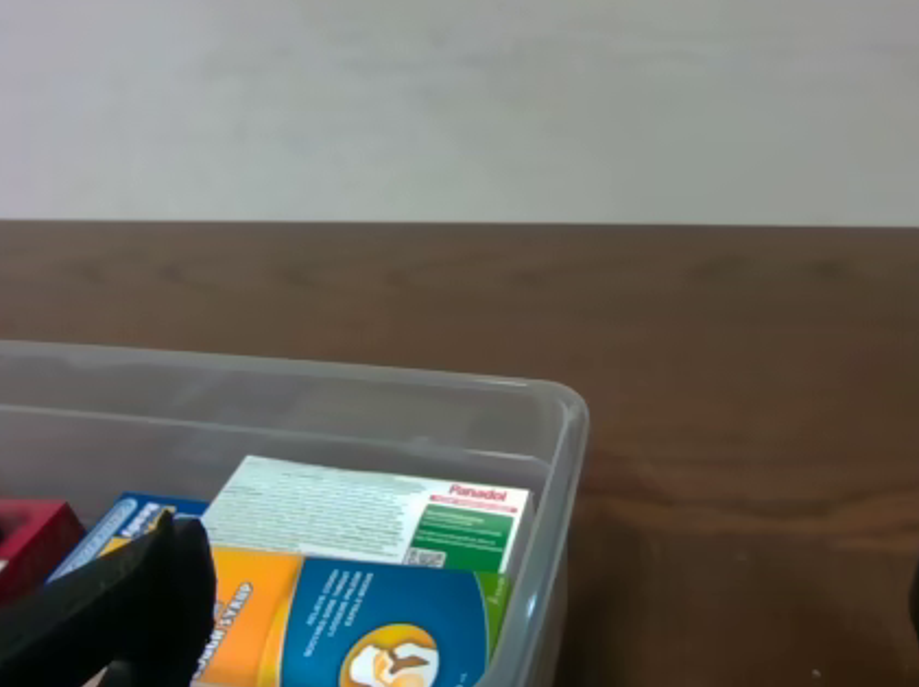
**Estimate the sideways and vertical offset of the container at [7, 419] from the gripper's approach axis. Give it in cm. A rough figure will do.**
25 centimetres to the left / 10 centimetres down

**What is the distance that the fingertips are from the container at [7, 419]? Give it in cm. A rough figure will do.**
34 centimetres

